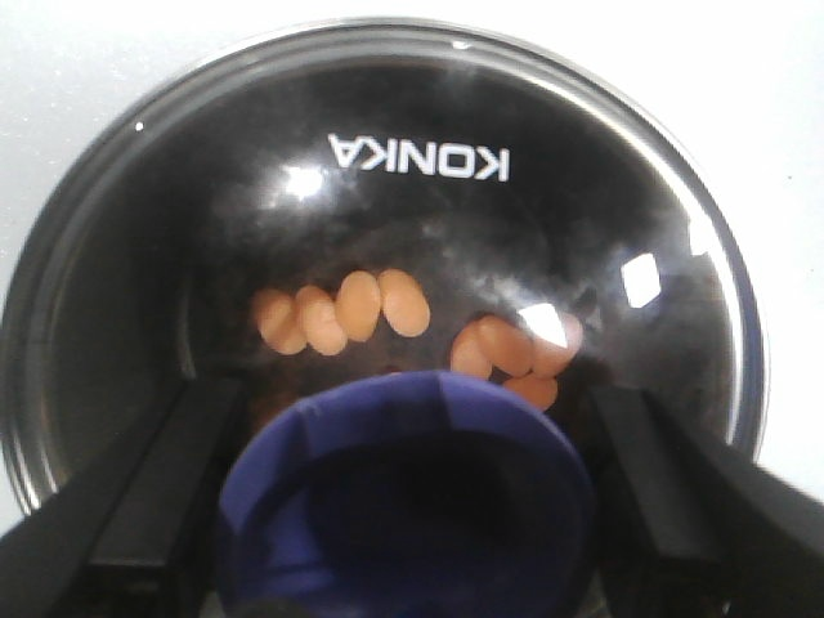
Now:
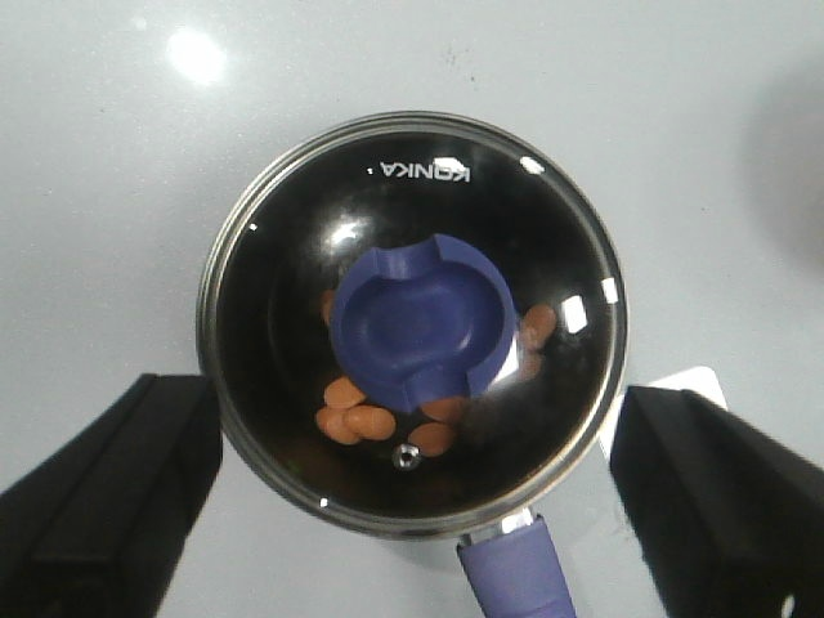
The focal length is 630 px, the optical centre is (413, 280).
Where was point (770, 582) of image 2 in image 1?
on the gripper
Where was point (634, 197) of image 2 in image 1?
[702, 154]
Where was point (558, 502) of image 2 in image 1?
hidden
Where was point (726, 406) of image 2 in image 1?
[790, 432]
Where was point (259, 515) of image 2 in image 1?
hidden
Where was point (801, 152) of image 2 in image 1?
out of view
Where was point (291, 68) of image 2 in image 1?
out of view
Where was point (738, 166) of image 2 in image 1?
out of view
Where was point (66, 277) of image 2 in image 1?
out of view
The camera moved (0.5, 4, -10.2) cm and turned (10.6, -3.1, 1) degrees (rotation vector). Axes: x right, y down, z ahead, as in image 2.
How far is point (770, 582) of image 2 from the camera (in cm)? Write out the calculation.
In image 1: it moves with the camera, so can't triangulate
Depth ≈ 6.9 cm
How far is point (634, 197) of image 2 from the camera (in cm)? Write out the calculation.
In image 1: (702, 154)
Lens distortion: small
Corrected for the turn = (702, 154) rotated by (-10.6, 3.1, -1) degrees = (737, 265)
Parallax in x = 737 - 634 = 103 px
Pixels from centre = 737 - 413 = 324 px
Depth = (focal length × move right - pixels from centre × move ahead) / parallax = (630 × 0.5 - 324 × (-10.2)) / 103 = (315 - (-3304.8)) / 103 = 3619.8 / 103 = 35.1 cm
